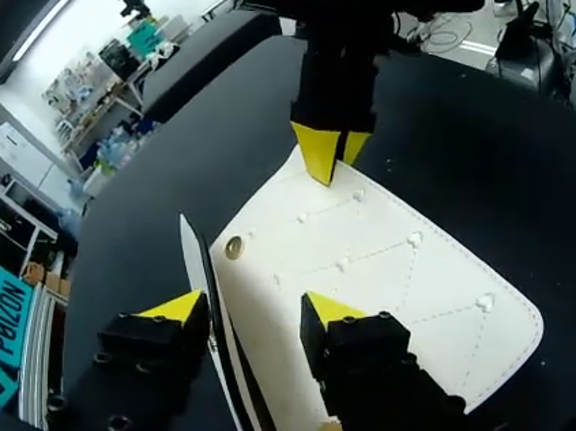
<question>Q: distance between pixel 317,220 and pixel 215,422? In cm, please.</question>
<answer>17.1 cm</answer>
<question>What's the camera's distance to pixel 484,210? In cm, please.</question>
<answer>16.3 cm</answer>
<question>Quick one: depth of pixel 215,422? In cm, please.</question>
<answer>17.4 cm</answer>
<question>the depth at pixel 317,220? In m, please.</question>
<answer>0.174 m</answer>
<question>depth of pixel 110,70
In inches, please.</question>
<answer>145.4 in</answer>
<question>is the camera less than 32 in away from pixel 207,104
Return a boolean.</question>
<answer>true</answer>
